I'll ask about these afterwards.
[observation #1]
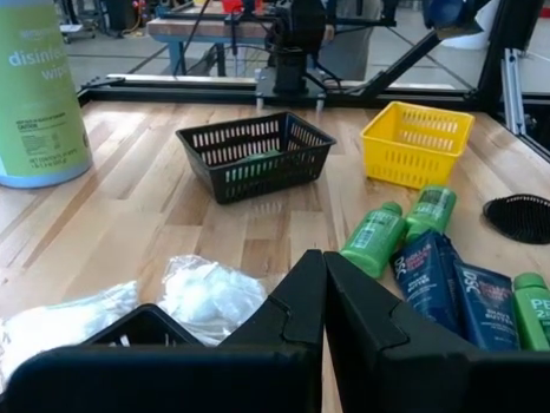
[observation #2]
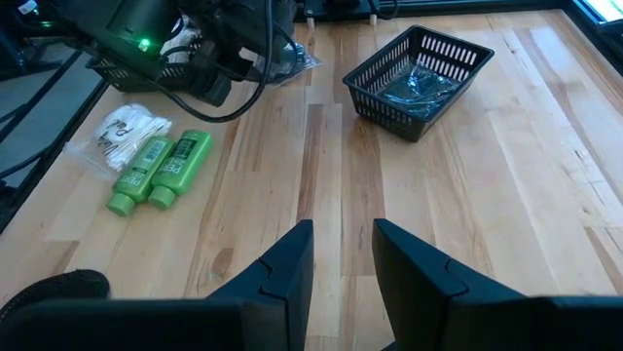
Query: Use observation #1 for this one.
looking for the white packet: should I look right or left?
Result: left
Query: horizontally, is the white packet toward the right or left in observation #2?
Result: left
